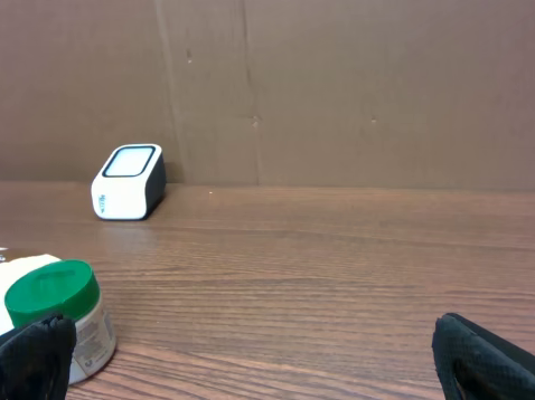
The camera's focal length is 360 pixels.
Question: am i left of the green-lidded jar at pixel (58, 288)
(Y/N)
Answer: N

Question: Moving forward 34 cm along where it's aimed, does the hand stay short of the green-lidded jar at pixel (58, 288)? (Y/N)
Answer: N

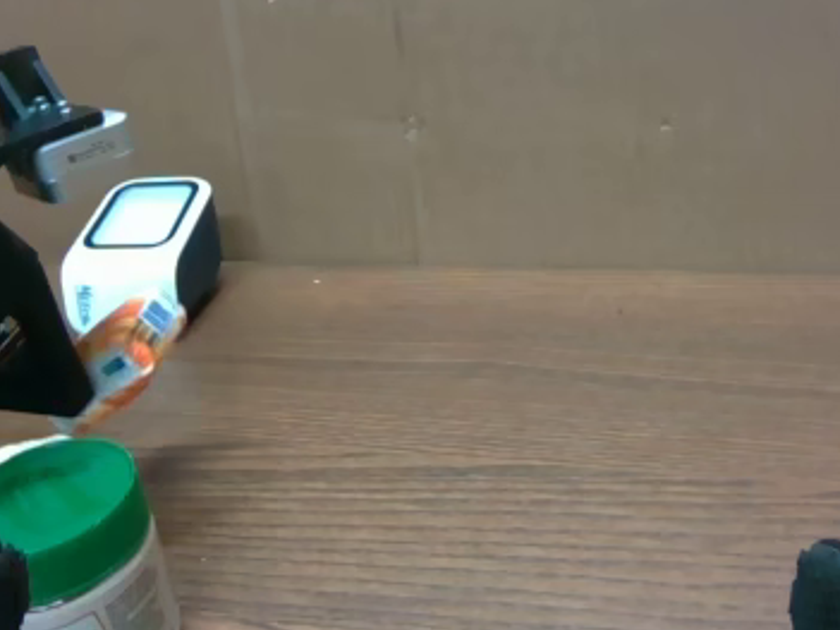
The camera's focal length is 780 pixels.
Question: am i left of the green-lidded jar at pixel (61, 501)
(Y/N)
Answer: N

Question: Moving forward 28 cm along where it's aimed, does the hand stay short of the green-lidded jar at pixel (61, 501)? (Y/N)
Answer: N

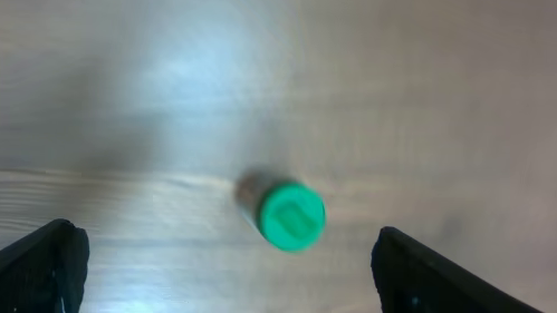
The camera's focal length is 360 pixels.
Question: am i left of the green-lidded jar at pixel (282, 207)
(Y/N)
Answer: Y

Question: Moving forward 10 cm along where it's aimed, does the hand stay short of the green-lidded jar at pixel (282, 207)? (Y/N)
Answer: Y

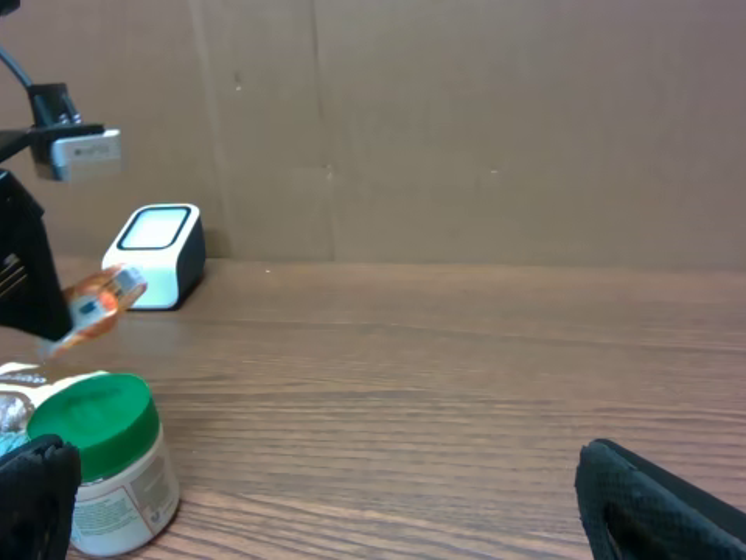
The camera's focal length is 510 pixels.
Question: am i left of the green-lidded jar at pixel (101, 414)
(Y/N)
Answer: N

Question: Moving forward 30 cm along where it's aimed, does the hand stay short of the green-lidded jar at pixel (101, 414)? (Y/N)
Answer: N

